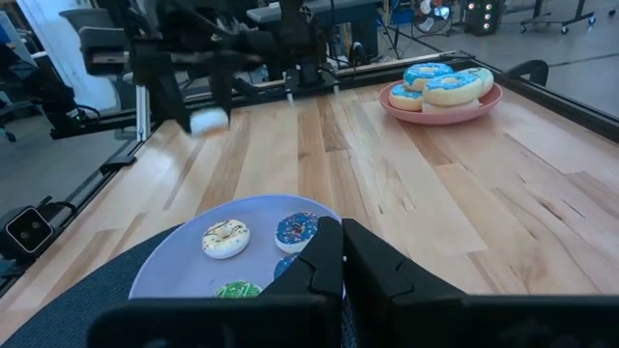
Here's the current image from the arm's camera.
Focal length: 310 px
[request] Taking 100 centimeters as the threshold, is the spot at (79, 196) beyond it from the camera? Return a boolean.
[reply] False
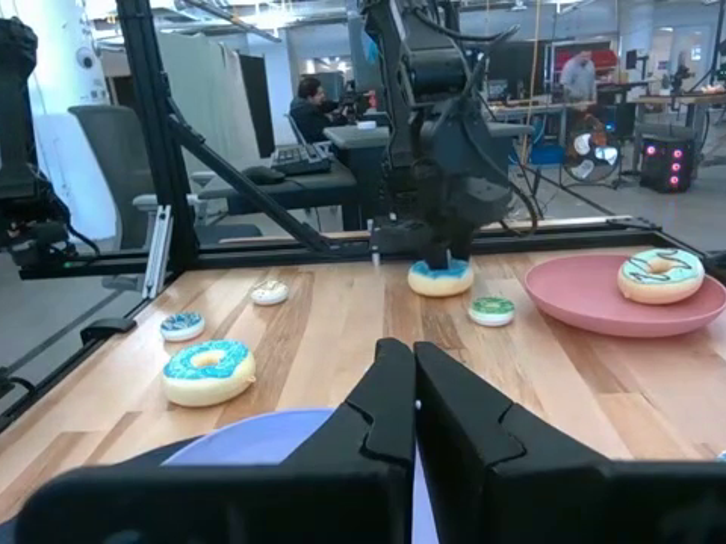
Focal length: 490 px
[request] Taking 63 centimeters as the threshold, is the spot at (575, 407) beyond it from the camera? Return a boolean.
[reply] False
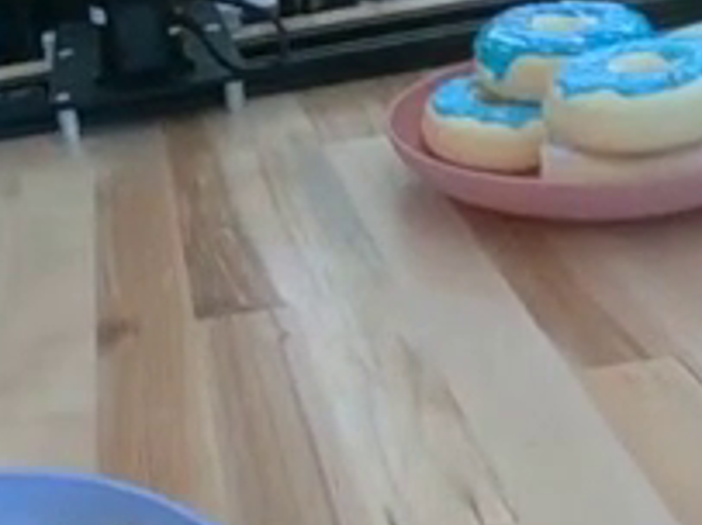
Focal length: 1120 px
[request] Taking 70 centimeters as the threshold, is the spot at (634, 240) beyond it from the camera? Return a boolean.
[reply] False
